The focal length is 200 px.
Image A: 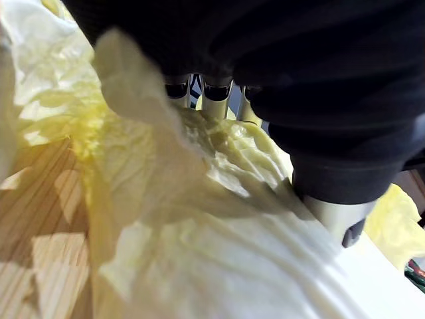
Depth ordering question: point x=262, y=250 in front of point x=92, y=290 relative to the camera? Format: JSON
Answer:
{"value": true}
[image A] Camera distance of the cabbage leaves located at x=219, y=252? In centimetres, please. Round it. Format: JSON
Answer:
{"value_cm": 8}
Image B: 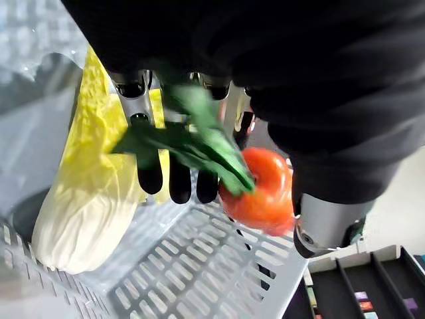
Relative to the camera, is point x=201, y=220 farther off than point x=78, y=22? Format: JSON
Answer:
{"value": true}
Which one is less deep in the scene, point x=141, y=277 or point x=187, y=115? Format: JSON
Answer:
{"value": "point x=187, y=115"}
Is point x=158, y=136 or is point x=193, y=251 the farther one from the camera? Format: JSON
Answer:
{"value": "point x=193, y=251"}
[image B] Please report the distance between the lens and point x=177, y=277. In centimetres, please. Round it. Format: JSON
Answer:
{"value_cm": 27}
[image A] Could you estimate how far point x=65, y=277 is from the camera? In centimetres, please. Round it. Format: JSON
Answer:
{"value_cm": 12}
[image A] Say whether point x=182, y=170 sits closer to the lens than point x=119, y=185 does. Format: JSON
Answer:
{"value": true}
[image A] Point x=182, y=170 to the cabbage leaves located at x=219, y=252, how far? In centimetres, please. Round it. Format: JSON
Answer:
{"value_cm": 5}
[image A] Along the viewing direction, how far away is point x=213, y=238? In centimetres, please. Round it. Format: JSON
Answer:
{"value_cm": 8}
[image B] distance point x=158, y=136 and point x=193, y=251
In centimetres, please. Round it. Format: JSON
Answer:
{"value_cm": 23}
